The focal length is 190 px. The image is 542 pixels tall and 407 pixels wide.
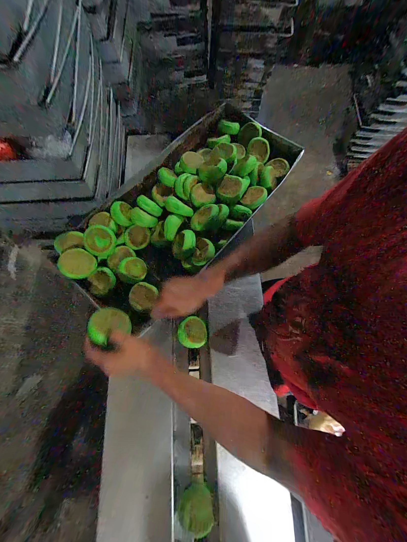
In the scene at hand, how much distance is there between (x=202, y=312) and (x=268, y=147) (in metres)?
0.624

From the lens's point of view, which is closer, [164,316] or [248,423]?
[248,423]

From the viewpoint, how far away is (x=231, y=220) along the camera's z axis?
0.574 meters

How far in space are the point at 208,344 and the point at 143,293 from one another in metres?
0.235

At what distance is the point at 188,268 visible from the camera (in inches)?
22.58

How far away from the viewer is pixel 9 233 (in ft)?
1.600

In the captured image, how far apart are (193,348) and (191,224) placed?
35.6 centimetres

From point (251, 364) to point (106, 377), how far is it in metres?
0.542

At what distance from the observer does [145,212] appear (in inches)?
23.10

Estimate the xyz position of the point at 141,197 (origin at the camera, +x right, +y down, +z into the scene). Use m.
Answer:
(-0.190, -0.224, 0.590)

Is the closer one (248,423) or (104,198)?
(248,423)

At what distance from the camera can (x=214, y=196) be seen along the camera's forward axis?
57.9 centimetres

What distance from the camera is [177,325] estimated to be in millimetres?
563

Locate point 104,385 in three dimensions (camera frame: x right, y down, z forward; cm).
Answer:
(-36.0, 41.9, 70.9)

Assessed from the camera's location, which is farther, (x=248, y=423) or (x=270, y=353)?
(x=270, y=353)

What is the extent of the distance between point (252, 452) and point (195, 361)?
24.9cm

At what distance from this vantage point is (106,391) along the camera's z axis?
0.708 m

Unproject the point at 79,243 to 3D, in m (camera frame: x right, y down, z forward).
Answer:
(-0.345, -0.076, 0.541)

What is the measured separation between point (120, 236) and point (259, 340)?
0.508 metres

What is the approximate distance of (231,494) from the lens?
484mm

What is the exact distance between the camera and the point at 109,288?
0.545 m
